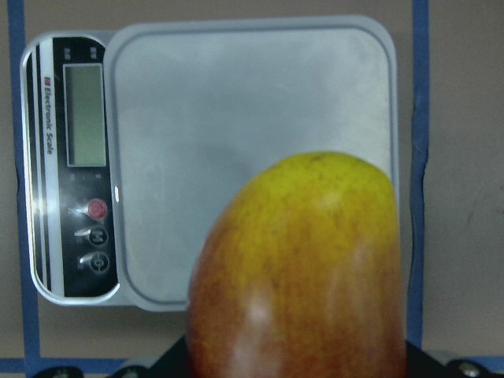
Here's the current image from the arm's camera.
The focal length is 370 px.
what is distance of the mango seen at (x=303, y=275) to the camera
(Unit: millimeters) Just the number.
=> 102
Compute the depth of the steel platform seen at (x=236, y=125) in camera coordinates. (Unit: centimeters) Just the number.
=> 18.1
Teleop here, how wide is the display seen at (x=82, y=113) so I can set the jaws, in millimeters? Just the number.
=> 20
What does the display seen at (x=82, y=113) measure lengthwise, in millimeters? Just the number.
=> 55
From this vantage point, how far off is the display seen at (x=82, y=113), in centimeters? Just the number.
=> 19.4
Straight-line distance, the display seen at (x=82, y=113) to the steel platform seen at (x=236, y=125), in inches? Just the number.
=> 3.3
